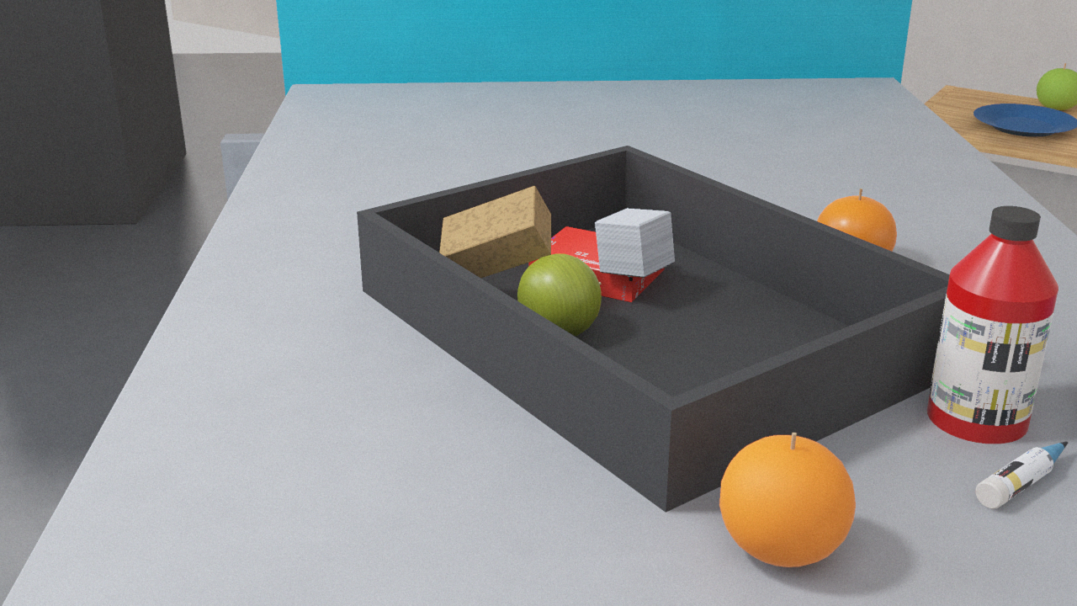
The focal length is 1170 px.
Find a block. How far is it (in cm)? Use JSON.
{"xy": [634, 242], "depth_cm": 95.4}
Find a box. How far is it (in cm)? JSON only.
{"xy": [499, 233], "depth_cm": 91.8}
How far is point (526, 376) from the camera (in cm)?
83.3
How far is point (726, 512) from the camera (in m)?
0.676
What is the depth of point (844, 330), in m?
0.796
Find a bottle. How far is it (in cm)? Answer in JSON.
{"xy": [994, 333], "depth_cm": 77.0}
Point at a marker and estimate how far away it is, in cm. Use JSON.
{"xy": [1018, 475], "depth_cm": 74.2}
